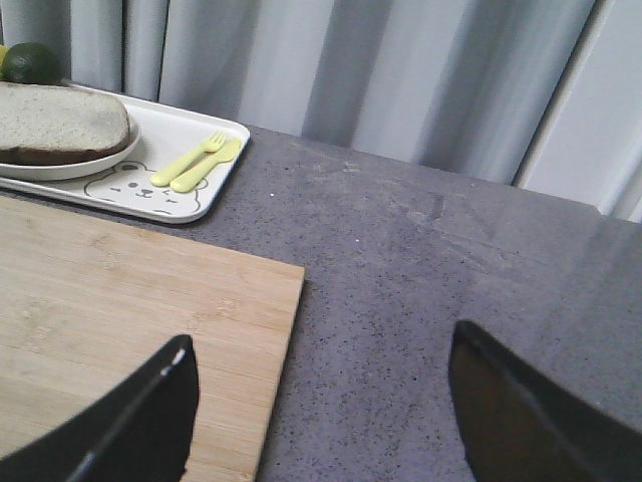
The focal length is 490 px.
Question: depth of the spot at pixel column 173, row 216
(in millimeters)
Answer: approx. 472 mm

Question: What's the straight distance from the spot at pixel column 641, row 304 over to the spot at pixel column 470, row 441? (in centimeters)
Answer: approx. 52.7 cm

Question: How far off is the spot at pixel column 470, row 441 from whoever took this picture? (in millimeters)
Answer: approx. 102 mm

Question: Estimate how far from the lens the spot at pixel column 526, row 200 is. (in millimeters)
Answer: approx. 698 mm

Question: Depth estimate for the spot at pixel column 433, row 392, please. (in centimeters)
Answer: approx. 36.9 cm

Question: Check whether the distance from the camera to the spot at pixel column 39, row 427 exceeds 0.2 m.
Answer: yes

